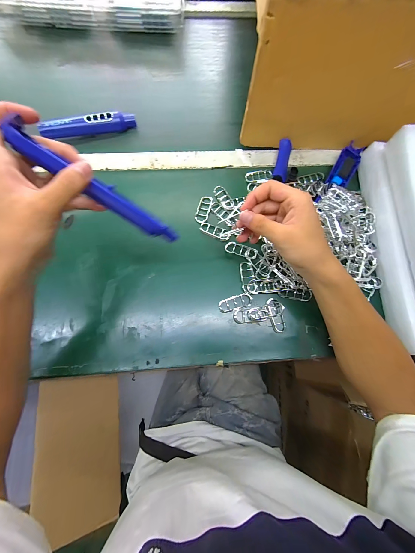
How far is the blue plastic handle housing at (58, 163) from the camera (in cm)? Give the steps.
Edge pixels: (4, 119), (171, 242)
Physical size ~ 21.9 cm
Size in the image = sqrt((171 - 4)**2 + (242 - 119)**2) = 207 px
Focal length ~ 210 px
Distance from the camera = focal length * physical size / size in the image = 210 * 21.9 / 207 = 22.2 cm
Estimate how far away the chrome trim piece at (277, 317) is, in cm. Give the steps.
Edge pixels: (273, 298), (281, 332)
Physical size ~ 5.5 cm
Size in the image = sqrt((281 - 273)**2 + (332 - 298)**2) = 35 px
Distance from the camera = focal length * physical size / size in the image = 210 * 5.5 / 35 = 33.0 cm
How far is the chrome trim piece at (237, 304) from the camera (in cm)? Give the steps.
Edge pixels: (218, 307), (252, 298)
Physical size ~ 5.4 cm
Size in the image = sqrt((252 - 218)**2 + (307 - 298)**2) = 35 px
Distance from the camera = focal length * physical size / size in the image = 210 * 5.4 / 35 = 32.4 cm
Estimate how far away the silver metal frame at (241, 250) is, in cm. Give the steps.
Edge pixels: (225, 245), (258, 256)
Physical size ~ 5.8 cm
Size in the image = sqrt((258 - 225)**2 + (256 - 245)**2) = 35 px
Distance from the camera = focal length * physical size / size in the image = 210 * 5.8 / 35 = 34.8 cm
